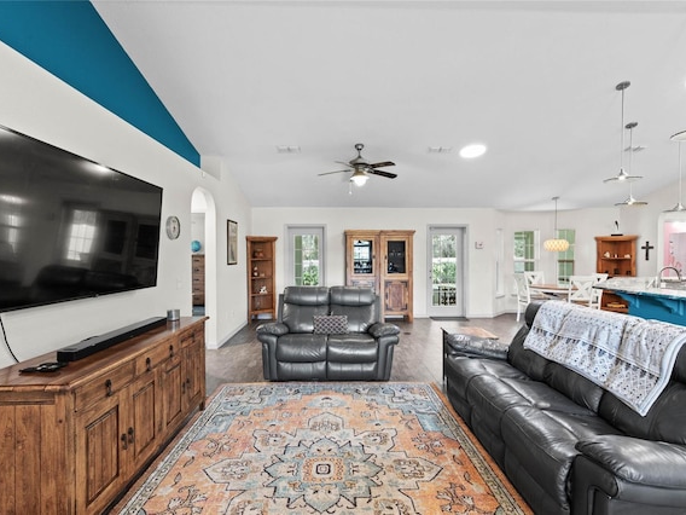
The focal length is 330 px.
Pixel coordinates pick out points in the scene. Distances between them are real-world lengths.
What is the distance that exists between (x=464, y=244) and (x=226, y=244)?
16.6ft

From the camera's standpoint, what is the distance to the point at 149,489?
1.99 m

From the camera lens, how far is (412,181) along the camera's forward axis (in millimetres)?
5990

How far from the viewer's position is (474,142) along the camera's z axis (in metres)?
4.63

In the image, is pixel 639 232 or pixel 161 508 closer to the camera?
pixel 161 508

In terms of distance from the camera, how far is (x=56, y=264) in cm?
185

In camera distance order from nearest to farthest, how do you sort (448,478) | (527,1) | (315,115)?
(448,478) → (527,1) → (315,115)

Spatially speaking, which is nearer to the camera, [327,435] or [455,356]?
[327,435]

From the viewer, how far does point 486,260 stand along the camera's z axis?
7.42 m

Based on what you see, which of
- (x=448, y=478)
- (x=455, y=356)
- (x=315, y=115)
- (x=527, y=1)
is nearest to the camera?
(x=448, y=478)

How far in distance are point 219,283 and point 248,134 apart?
2170 mm

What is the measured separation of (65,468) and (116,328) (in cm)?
141

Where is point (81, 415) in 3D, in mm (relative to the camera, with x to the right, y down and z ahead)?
(-1235, 744, 1559)

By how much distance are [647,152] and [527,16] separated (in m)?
4.00

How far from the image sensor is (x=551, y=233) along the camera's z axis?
7908 mm

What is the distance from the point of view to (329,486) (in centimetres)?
200

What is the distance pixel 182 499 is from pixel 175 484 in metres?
0.17

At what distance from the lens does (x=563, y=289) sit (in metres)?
6.38

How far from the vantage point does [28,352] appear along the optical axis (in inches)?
75.6

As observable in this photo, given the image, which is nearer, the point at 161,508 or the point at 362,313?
the point at 161,508

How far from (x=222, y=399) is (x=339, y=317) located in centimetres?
152

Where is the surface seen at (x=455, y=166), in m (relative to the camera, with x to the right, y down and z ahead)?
(1.83, -1.48, 5.41)

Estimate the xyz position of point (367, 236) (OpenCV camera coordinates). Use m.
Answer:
(0.51, -0.44, 6.85)
